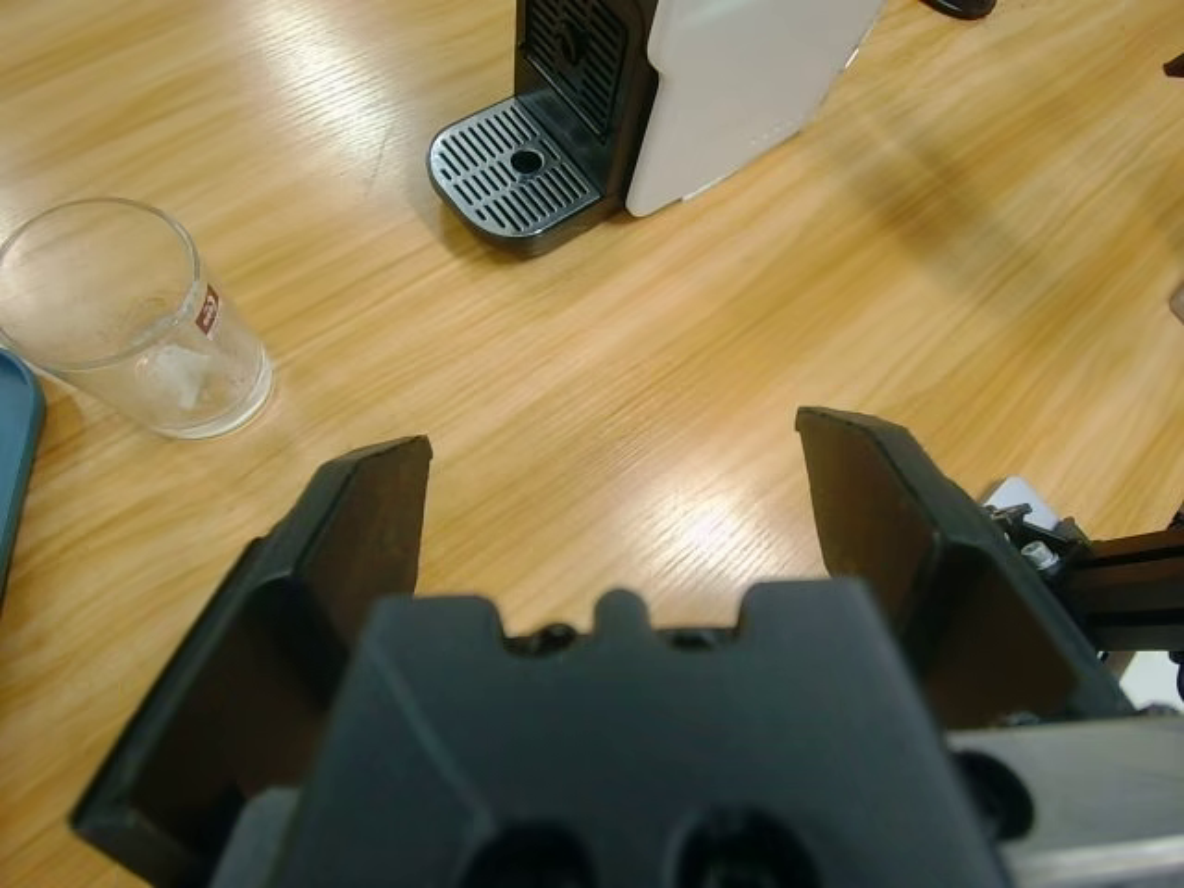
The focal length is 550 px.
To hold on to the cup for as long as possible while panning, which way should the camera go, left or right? left
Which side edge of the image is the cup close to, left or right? left
